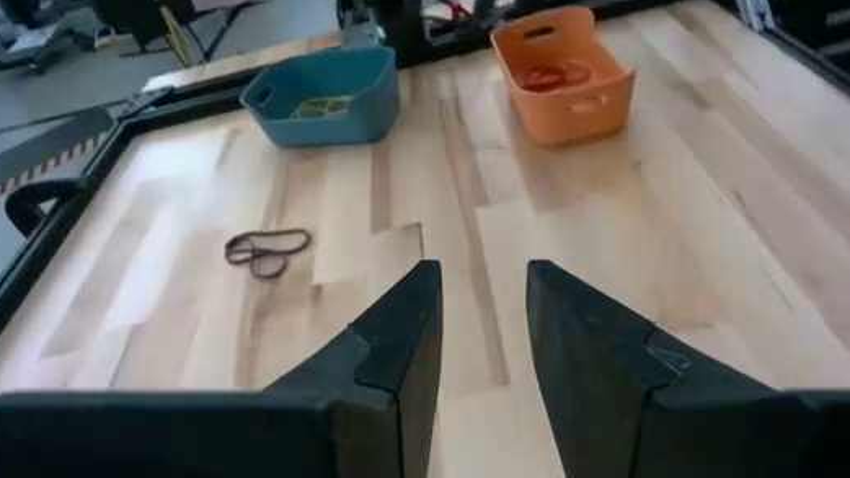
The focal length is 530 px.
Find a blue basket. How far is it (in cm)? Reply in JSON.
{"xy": [322, 100], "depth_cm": 61.3}
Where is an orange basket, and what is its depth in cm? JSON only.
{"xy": [539, 39], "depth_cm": 54.7}
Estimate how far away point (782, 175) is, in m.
0.38
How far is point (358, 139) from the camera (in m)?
0.53
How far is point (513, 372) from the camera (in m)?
0.31
